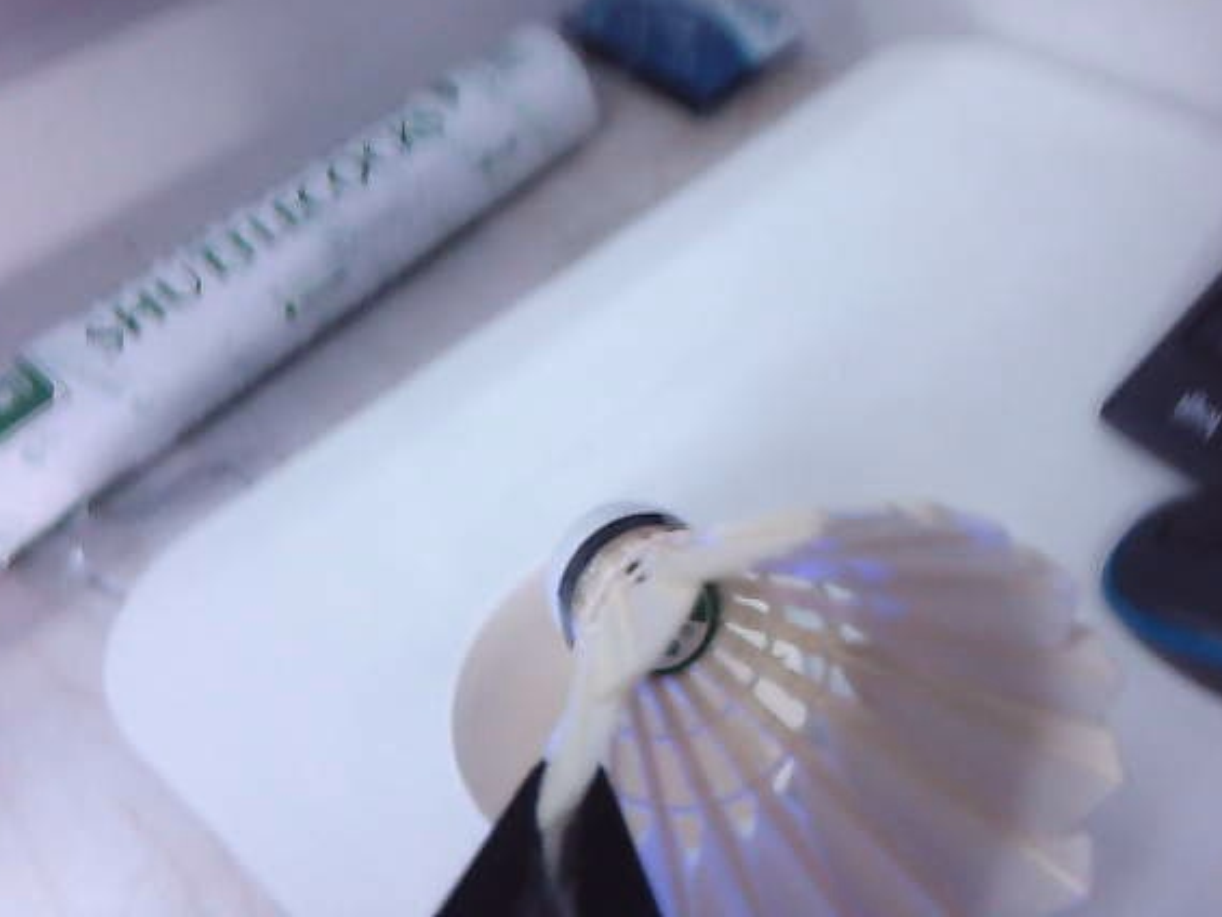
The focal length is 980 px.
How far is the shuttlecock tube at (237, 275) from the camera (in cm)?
43.1
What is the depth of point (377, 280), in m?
0.49
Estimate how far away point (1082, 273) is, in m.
0.39
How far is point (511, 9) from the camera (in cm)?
61.1
